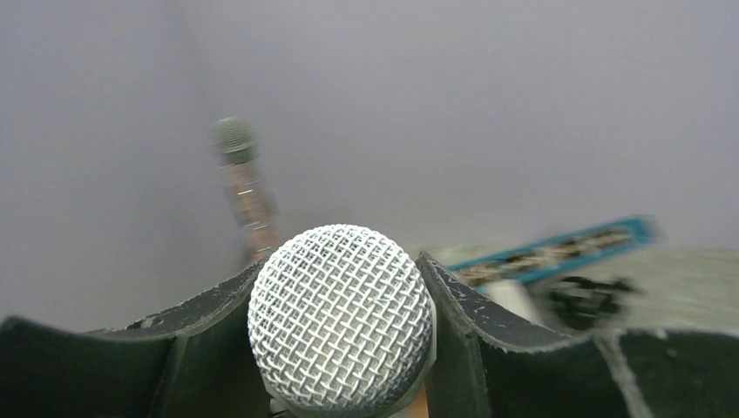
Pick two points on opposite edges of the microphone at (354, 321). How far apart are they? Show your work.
Actual size ~ 4.7 cm
Edges: (247, 321), (435, 321)
Apparent size = 435 - 247 = 188 px
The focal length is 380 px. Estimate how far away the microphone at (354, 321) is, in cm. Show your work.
Distance = focal length * actual size / apparent size = 380 * 4.7 / 188 = 9.5 cm
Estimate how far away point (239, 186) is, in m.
0.477
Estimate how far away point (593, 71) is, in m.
0.612
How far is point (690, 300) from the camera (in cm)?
74.4
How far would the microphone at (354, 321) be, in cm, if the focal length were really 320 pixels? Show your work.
Distance = focal length * actual size / apparent size = 320 * 4.7 / 188 = 8.0 cm
